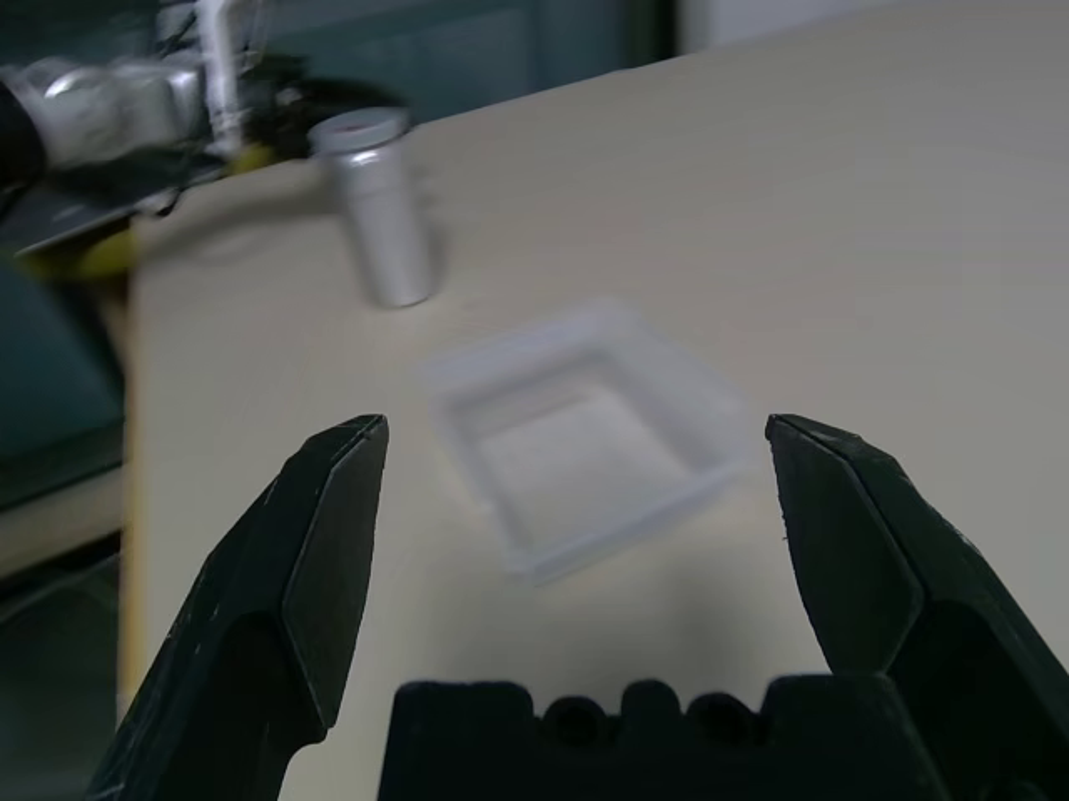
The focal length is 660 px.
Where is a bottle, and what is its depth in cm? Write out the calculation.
Pixel: (381, 207)
Endpoints: (356, 110), (396, 308)
Size in pixels = sqrt((396 - 356)^2 + (308 - 110)^2) = 202 px
Physical size ≈ 11.8 cm
Depth = focal length * physical size / size in pixels = 660 * 11.8 / 202 = 38.6 cm
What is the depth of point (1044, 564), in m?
0.204
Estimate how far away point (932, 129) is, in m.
0.530
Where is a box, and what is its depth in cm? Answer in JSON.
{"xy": [577, 434], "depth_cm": 29.3}
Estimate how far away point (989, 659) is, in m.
0.070
